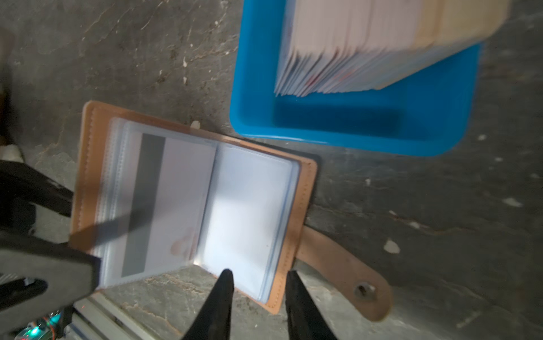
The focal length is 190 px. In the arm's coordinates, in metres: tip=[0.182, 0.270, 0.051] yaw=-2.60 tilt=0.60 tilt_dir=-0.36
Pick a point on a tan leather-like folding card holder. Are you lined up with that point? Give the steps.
Tan leather-like folding card holder: at (304, 200)
Going straight down, the gripper lands at: (284, 249)
Error right in the picture ≈ 0.013 m
Error up in the picture ≈ 0.032 m
Picture right, in the arm's axes = (cos(yaw), sin(yaw)) = (cos(-2.60), sin(-2.60)) = (-0.857, -0.516)
Picture up, in the arm's axes = (-sin(yaw), cos(yaw)) = (0.516, -0.857)
Move = error right × picture right + error up × picture up = 0.013 × (-0.857, -0.516) + 0.032 × (0.516, -0.857) = (0.005, -0.034) m
Goal = tip + move = (0.182, 0.270) + (0.005, -0.034) = (0.187, 0.236) m
Distance to move = √(0.005² + (-0.034)²) = 0.034 m
Lined up (within 0.02 m)? 0.034 ≥ 0.02, so no
